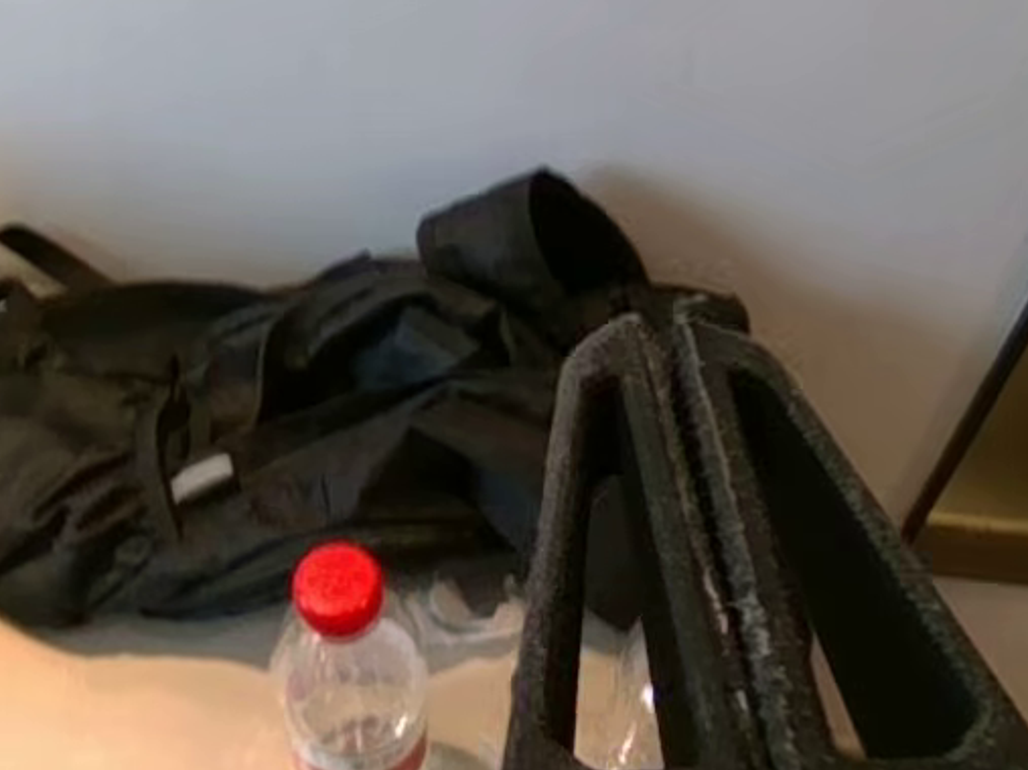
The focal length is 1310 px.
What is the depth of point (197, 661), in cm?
72.7
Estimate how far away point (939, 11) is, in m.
0.663
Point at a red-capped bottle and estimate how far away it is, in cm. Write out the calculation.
Pixel: (347, 661)
Edge pixels: (283, 709), (427, 673)
Span in pixels = √((427 - 283)² + (709 - 673)²) = 148 px
Actual span ≈ 6.2 cm
Depth = focal length × actual span / span in pixels = 1310 × 6.2 / 148 = 54.9 cm
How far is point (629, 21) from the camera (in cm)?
68.4
